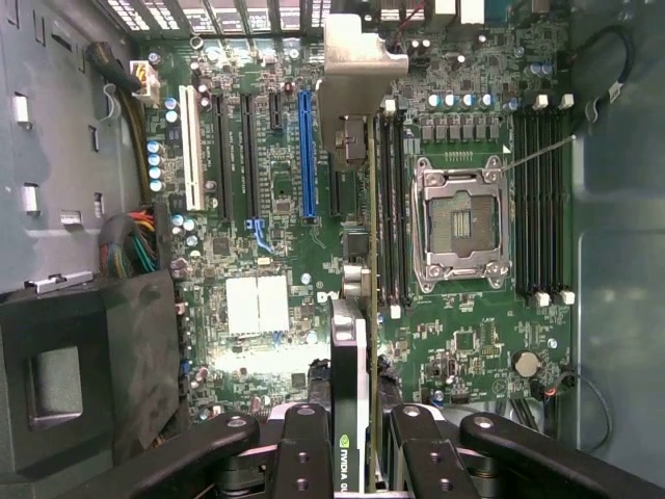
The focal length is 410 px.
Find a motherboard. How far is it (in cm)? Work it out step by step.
Location: (268, 218)
Edges: (171, 230), (568, 207)
Size in the image = √((568 − 171)² + (230 − 207)²) = 398 px
True size ≈ 30.3 cm
Depth = focal length × true size ÷ size in the image = 410 × 30.3 ÷ 398 = 31.2 cm
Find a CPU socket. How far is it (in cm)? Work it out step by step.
Location: (460, 231)
Edges: (457, 169), (462, 279)
Size in the image = √((462 − 457)² + (279 − 169)²) = 110 px
True size ≈ 8.4 cm
Depth = focal length × true size ÷ size in the image = 410 × 8.4 ÷ 110 = 31.3 cm
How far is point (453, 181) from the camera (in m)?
0.309
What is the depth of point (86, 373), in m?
0.180
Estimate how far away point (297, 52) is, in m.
0.297
